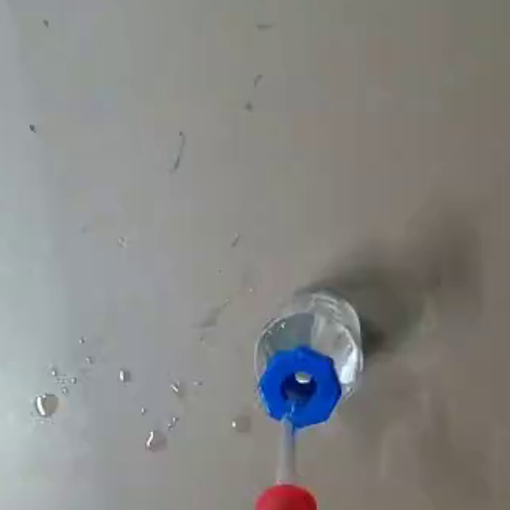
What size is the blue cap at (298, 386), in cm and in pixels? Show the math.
True size ≈ 3.4 cm
Opposite edges: (266, 370), (335, 405)
Apparent size = √((335 - 266)² + (405 - 370)²) = 77 px
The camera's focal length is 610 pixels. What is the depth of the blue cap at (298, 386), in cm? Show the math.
Distance from the camera = focal length × true size / apparent size = 610 × 3.4 / 77 = 26.9 cm
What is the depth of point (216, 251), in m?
0.358
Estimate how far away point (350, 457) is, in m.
0.387
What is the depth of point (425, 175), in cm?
34.3
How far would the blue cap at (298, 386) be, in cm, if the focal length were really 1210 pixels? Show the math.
Distance from the camera = focal length × true size / apparent size = 1210 × 3.4 / 77 = 53.4 cm
